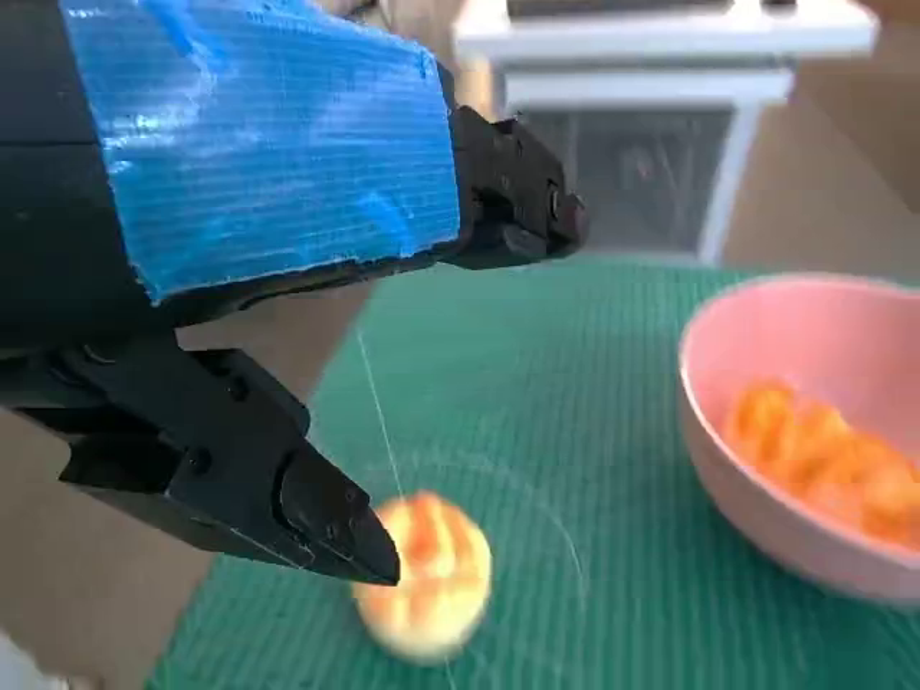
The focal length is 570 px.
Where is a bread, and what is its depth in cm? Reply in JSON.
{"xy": [426, 617], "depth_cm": 26.1}
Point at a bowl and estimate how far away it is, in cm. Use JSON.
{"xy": [838, 337], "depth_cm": 35.7}
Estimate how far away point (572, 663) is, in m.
0.28
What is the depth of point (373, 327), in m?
0.49
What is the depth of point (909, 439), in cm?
34.0
